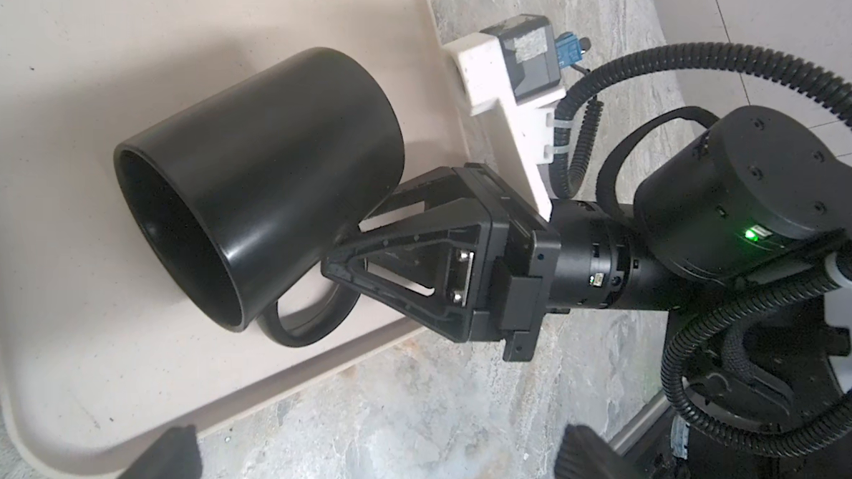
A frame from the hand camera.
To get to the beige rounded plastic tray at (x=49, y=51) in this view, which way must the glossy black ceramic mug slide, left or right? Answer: left
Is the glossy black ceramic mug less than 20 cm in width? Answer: Yes
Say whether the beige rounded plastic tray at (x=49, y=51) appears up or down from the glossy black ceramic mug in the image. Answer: up
